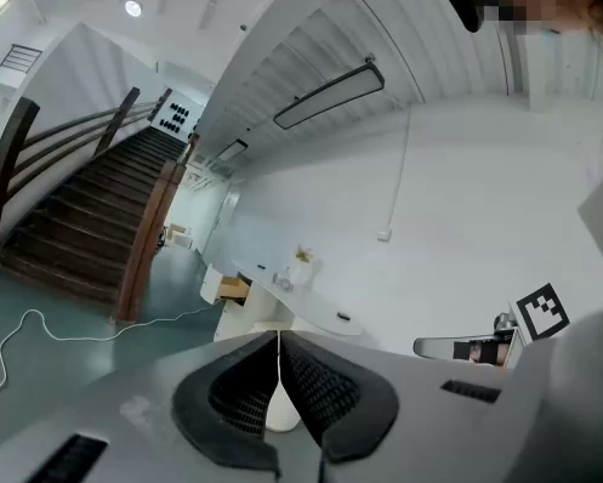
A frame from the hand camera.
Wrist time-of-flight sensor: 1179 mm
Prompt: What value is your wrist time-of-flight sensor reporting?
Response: My wrist time-of-flight sensor is reporting 1179 mm.

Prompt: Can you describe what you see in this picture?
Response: A tilted wide-angle view shows a black-tipped gripper in front of a white-walled room with a dark wooden staircase, a greenish floor and a white table holding a vase of flowers.

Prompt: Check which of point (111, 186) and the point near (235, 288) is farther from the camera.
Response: point (111, 186)

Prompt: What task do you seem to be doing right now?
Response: No clear task is visible, as your gripper is just facing into the room.

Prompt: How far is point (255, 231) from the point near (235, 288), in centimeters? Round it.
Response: 139

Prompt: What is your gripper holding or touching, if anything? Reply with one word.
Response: Nothing

